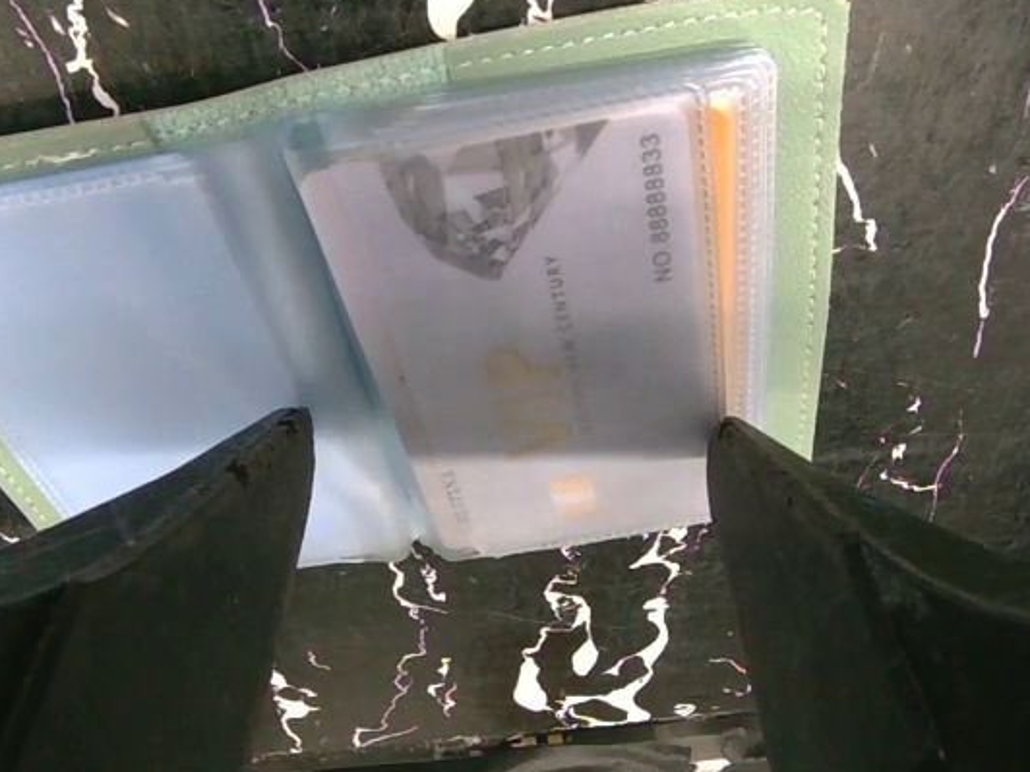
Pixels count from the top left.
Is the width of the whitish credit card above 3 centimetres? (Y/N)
Y
